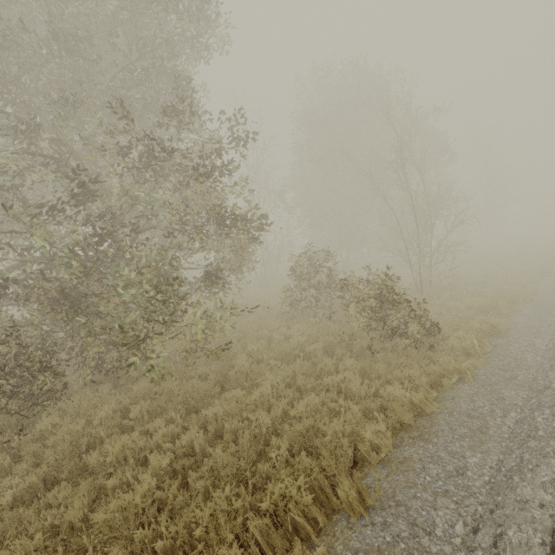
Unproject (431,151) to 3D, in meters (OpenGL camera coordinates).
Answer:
(12.26, 10.05, -22.09)

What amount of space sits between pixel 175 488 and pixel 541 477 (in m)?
4.75

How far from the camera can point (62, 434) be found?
17.4 feet

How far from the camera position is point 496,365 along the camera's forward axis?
19.7 feet

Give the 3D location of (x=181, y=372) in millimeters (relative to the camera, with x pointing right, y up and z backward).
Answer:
(-2669, -2645, -7730)

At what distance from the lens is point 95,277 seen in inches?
260

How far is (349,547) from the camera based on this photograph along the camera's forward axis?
9.58ft

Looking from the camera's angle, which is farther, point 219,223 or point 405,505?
point 219,223

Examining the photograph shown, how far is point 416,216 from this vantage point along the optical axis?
13.0 meters

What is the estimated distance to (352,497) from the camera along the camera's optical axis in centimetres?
321

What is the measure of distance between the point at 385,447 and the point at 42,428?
658 centimetres

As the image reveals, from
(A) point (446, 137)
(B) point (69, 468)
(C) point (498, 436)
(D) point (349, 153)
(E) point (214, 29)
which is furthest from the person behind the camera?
(A) point (446, 137)

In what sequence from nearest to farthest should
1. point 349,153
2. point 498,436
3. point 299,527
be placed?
1. point 299,527
2. point 498,436
3. point 349,153

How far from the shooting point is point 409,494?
337 centimetres

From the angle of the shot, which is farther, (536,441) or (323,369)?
(323,369)

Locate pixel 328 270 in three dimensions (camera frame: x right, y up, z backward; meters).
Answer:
(2.09, 0.30, -11.41)

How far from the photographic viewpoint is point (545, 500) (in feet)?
9.73

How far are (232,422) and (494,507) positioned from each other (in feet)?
13.6

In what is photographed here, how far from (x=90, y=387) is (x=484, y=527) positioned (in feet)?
30.9

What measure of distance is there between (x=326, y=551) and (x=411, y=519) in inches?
41.5

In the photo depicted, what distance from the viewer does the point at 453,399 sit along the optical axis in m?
5.17

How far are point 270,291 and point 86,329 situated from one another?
11388mm
